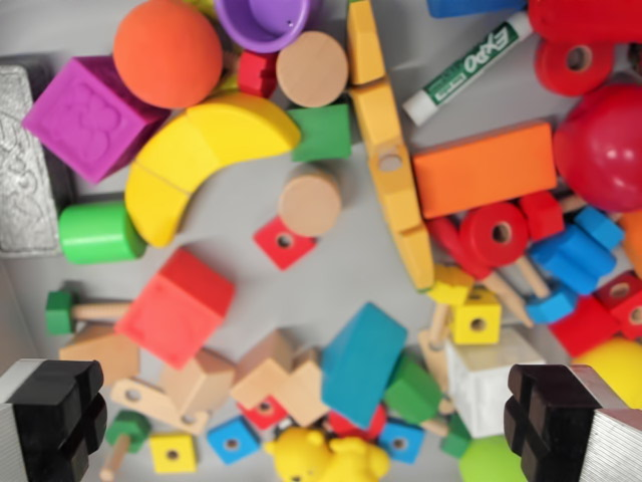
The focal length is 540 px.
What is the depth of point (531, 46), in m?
0.34
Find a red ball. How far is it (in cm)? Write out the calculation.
Position in the image: (598, 140)
Endpoints: (597, 90), (597, 207)
Span in the image = 207 − 90 = 117 px
Actual span ≈ 6.8 cm
Distance from the camera = focal length × actual span ÷ span in the image = 540 × 6.8 ÷ 117 = 31.4 cm
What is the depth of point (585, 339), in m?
0.38
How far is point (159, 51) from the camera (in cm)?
28.1
